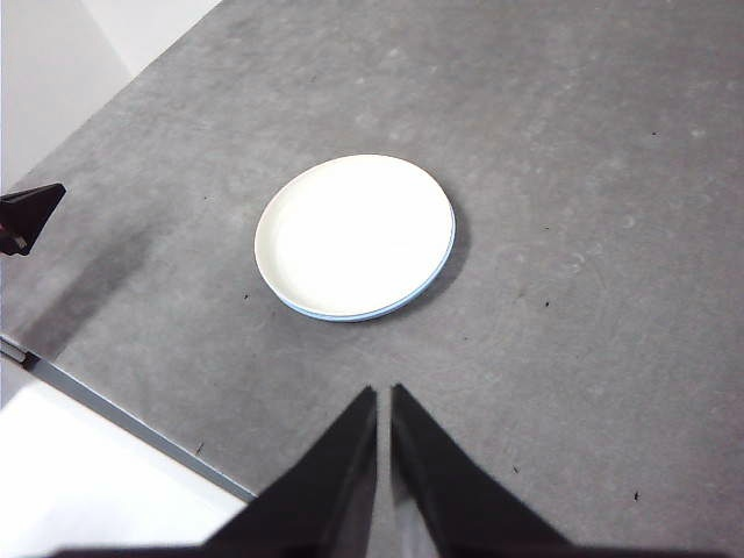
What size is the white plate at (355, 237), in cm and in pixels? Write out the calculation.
True span ~ 19.7 cm
Edges: (267, 282), (443, 193)
Apparent span = sqrt((443 - 267)**2 + (282 - 193)**2) = 197 px
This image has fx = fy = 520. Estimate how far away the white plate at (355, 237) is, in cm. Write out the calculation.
Depth = focal length * true span / apparent span = 520 * 19.7 / 197 = 52.0 cm
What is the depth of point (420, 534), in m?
0.086
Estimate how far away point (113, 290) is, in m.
0.594
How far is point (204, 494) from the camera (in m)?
0.434
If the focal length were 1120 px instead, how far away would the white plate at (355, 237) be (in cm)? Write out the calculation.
Depth = focal length * true span / apparent span = 1120 * 19.7 / 197 = 112.0 cm
